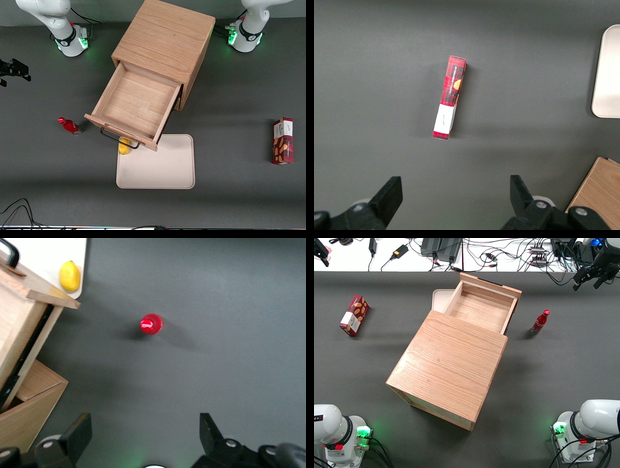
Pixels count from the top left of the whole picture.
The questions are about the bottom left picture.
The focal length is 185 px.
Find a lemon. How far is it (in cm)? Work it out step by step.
Pixel: (69, 276)
Edges: (59, 276), (80, 276)
Size in pixels = 80 − 59 = 21 px
Real size ≈ 5.7 cm
Distance = focal length × real size ÷ size in pixels = 185 × 5.7 ÷ 21 = 50.2 cm
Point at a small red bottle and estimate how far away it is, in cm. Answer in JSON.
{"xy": [151, 324], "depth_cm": 36.9}
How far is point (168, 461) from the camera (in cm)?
64.7
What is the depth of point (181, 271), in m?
0.524
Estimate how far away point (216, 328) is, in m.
0.546
